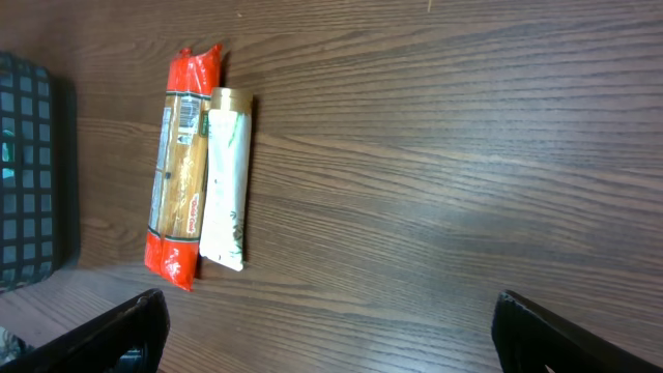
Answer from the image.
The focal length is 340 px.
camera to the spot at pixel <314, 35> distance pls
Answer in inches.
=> 15.1 in.
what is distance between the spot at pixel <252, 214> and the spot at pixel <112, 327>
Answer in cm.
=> 34.6 cm.
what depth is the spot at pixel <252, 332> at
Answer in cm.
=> 41.0 cm.
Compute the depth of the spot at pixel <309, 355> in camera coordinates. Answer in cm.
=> 37.7 cm.
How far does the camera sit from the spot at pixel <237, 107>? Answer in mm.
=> 383 mm.
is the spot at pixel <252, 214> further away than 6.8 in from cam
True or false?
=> True.
